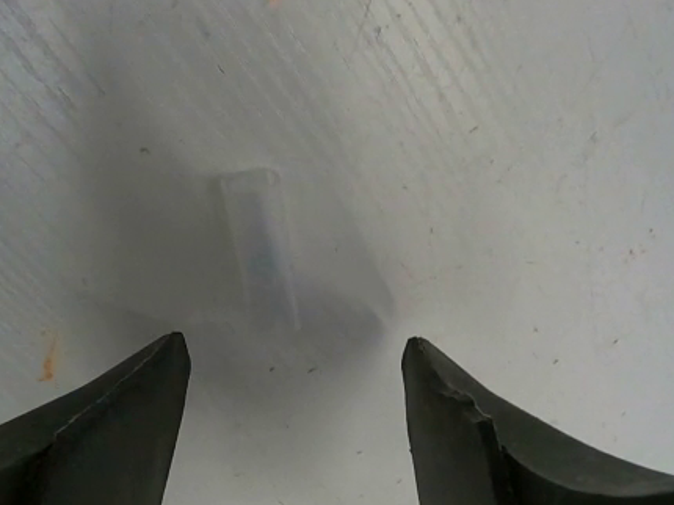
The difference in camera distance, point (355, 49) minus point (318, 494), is -2.3 inches.
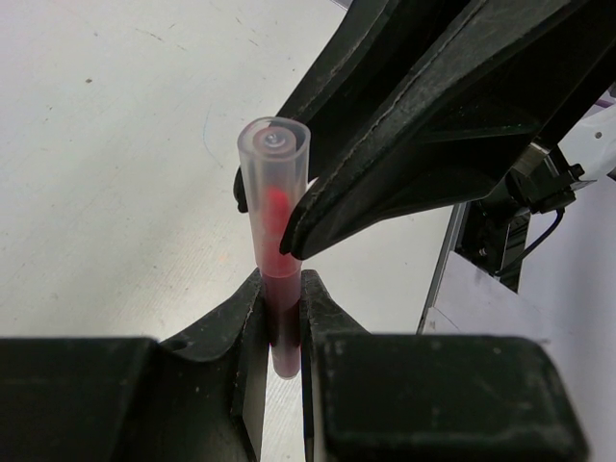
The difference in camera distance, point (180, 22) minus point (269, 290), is 15.8 inches.
